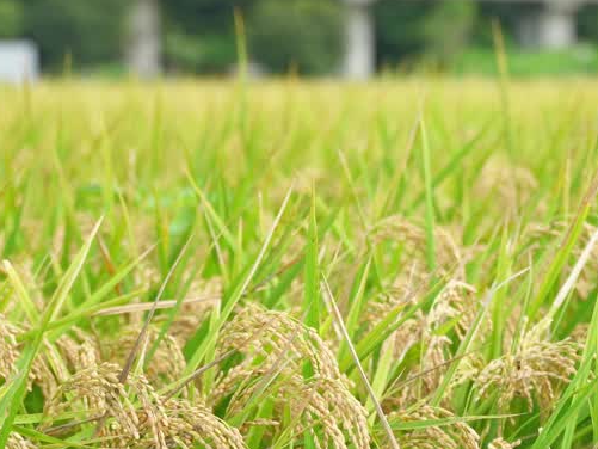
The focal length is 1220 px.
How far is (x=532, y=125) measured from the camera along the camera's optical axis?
436cm

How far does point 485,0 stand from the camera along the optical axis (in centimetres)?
5355

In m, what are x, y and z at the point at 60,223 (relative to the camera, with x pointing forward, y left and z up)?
(2.11, 0.39, 0.00)

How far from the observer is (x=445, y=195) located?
8.35 feet

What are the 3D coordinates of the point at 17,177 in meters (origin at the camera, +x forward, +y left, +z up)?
(2.50, 0.55, 0.09)

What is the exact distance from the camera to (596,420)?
3.84ft

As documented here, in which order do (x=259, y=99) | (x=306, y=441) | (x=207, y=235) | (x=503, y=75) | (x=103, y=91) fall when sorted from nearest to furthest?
(x=306, y=441)
(x=207, y=235)
(x=503, y=75)
(x=259, y=99)
(x=103, y=91)

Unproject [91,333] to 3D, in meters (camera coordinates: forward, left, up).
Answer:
(1.68, 0.27, -0.15)

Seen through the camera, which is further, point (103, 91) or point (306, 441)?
point (103, 91)

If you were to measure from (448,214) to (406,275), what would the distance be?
58 centimetres

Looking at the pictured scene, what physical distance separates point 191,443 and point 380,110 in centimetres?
222

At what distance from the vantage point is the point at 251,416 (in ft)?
4.33

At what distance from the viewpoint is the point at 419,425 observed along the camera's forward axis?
1156 mm

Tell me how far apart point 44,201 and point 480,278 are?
1151 mm

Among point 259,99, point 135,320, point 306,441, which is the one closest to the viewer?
point 306,441

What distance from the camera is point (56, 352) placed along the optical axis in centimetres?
139

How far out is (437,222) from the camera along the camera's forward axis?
2.14 metres

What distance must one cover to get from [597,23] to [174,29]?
72.2ft

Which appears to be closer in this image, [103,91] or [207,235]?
[207,235]

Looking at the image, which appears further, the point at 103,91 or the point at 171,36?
the point at 171,36

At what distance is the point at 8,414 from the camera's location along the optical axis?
114 centimetres

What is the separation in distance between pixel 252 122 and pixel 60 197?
130 cm

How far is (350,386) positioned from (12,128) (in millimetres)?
2562
